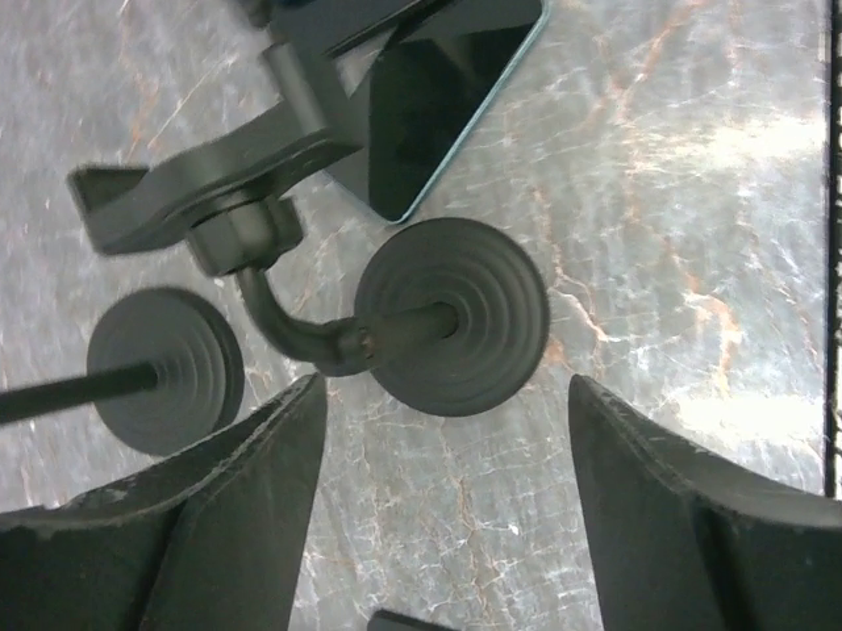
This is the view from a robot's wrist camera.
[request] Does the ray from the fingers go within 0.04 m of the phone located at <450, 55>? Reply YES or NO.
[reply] YES
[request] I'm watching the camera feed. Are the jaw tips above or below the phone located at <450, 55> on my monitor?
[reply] below
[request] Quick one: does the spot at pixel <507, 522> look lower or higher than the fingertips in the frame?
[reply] lower
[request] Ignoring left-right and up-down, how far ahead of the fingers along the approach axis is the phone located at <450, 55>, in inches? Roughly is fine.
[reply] 9 in
